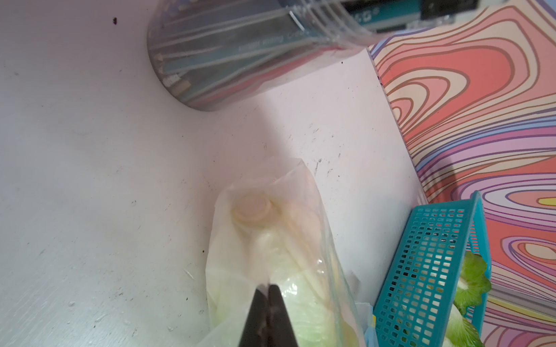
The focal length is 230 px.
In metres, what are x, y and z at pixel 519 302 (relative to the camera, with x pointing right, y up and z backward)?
(0.740, -0.373, -0.746)

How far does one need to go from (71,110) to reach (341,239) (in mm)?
329

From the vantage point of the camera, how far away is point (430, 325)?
1.113ft

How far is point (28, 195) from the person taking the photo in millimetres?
125

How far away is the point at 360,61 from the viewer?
0.354 metres

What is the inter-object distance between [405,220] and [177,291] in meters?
0.461

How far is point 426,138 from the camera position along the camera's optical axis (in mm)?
492

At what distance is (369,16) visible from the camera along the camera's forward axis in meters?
0.079

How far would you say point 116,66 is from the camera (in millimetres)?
152

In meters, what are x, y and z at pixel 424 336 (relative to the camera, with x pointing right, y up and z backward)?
(0.206, -0.216, -0.336)

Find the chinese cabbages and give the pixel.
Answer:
(297, 302)

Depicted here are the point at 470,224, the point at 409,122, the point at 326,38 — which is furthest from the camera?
the point at 409,122

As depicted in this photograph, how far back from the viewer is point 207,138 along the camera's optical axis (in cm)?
19.8

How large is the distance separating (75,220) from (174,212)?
6.2cm

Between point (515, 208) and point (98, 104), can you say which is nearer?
point (98, 104)

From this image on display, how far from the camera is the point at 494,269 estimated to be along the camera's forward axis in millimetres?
727

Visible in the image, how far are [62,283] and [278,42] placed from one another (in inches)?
7.33

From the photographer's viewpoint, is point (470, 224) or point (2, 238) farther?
point (470, 224)
